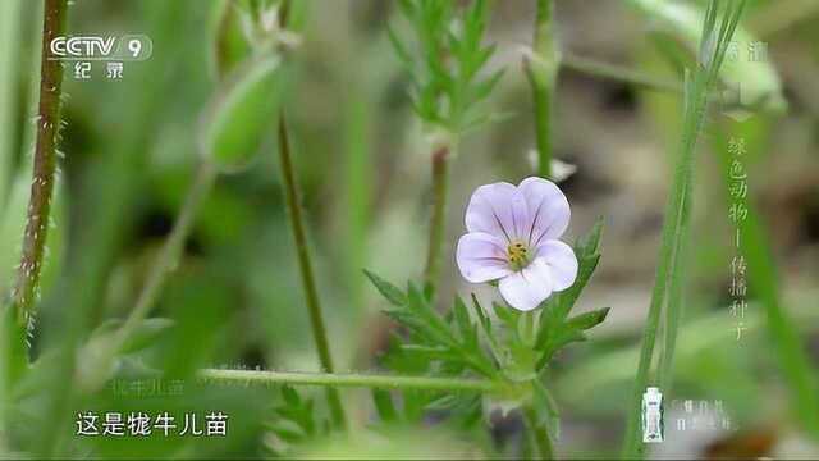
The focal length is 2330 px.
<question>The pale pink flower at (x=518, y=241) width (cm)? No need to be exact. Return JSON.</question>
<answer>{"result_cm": 1}</answer>
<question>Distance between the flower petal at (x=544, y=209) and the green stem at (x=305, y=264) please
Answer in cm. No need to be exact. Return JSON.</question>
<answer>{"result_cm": 3}</answer>
